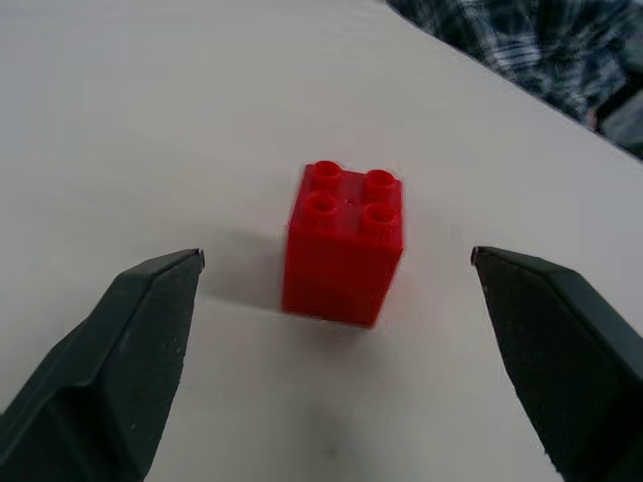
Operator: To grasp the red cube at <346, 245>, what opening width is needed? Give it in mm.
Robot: approximately 31 mm
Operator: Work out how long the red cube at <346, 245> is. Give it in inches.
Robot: approximately 1.9 in
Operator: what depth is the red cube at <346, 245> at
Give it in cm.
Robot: approximately 10.7 cm
